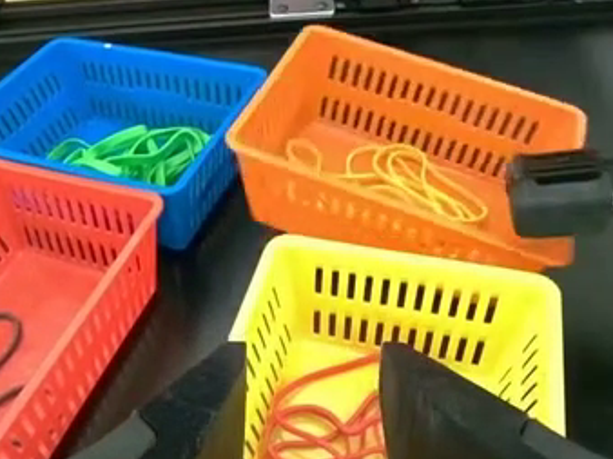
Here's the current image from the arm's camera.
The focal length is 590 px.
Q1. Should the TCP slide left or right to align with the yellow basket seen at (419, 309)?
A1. right

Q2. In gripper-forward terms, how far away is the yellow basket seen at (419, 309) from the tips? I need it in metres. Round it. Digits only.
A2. 0.13

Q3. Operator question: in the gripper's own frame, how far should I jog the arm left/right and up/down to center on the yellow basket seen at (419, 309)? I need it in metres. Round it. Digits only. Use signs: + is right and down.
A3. 0.05, 0.05

